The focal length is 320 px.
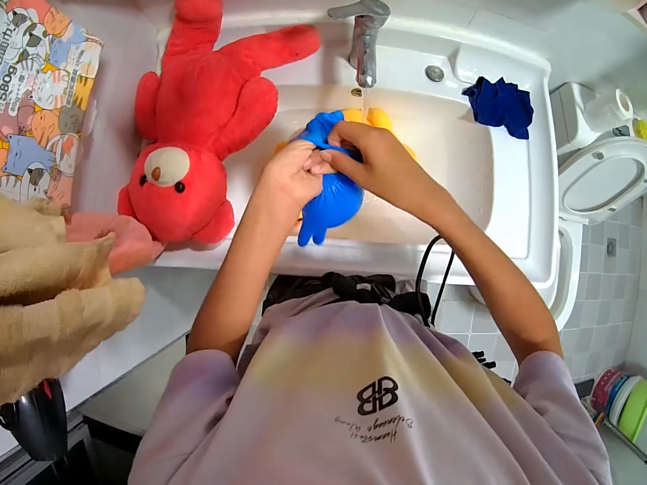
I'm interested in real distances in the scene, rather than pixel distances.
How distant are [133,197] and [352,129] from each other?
363 millimetres

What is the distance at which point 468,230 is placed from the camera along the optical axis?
0.274m

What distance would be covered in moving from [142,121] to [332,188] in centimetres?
37.4

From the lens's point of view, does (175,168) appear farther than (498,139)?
No

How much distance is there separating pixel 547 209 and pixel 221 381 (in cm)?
60.9

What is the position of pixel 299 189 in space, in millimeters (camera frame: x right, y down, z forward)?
(-23, -50, 303)

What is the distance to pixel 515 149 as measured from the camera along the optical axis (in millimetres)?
528

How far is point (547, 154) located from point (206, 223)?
0.642m

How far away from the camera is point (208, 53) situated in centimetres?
42.7

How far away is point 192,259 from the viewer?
0.520 meters

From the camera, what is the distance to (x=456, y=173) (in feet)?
1.943

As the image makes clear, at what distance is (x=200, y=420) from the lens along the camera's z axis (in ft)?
0.658

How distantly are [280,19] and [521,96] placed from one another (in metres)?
0.491

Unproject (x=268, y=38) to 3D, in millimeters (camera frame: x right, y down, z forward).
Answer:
(-87, -346, 454)

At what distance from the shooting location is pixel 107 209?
17.20 inches

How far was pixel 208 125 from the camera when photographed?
0.455m

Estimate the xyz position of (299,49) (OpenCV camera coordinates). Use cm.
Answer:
(-3.6, -33.0, 47.1)

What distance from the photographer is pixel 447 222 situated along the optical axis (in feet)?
0.892

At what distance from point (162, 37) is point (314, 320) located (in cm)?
59.9
